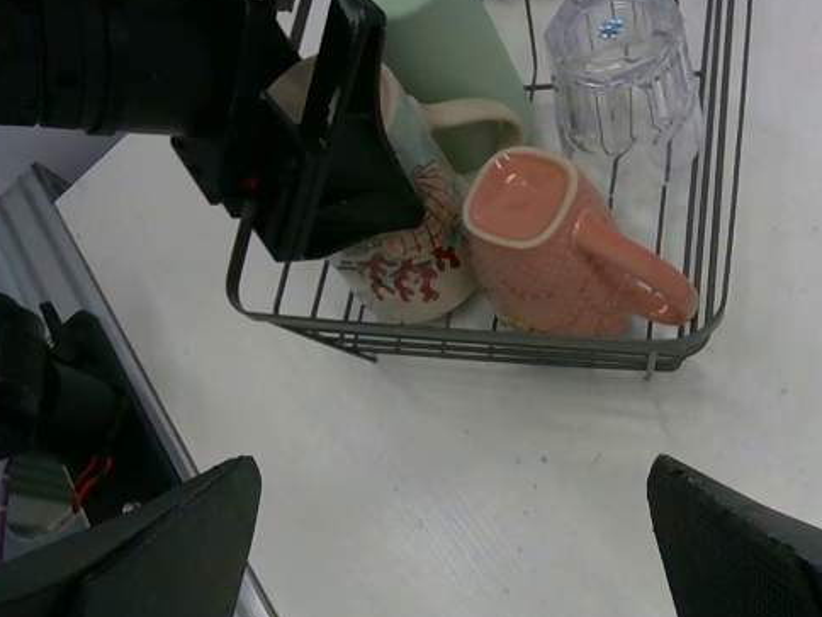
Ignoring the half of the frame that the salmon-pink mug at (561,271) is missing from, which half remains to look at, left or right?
right
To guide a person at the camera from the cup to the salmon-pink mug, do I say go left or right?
right
